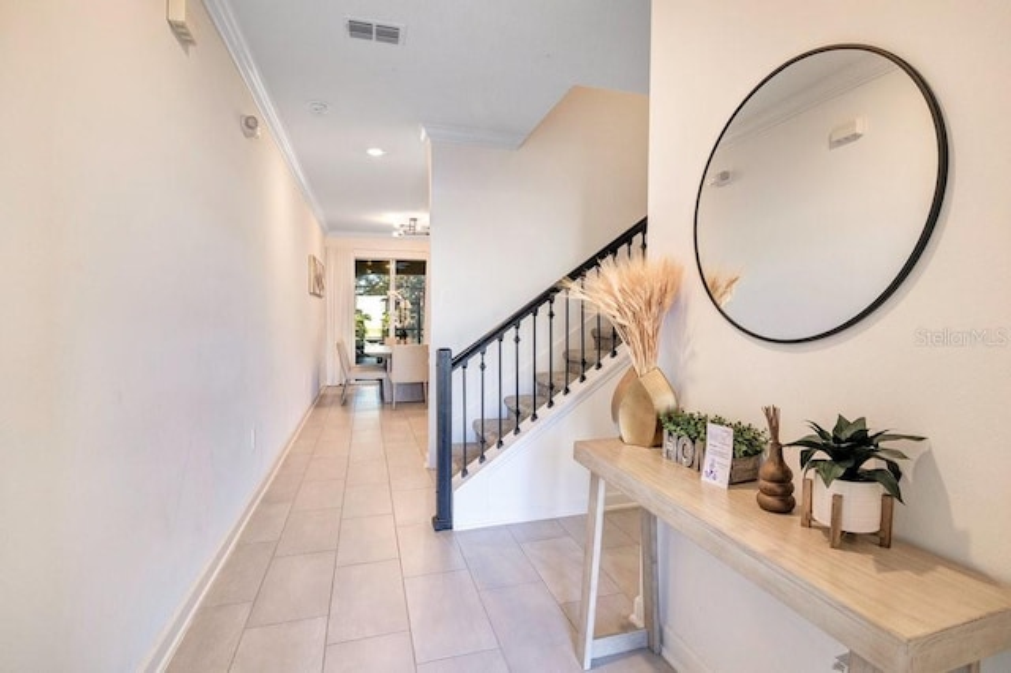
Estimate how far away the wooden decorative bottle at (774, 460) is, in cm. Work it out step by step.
Edges: (776, 406), (775, 513)
True size ≈ 26.2 cm
Size in pixels = √((776 - 775)² + (513 - 406)²) = 107 px
Focal length ≈ 470 px
Distance = focal length × true size / size in pixels = 470 × 26.2 / 107 = 115.1 cm
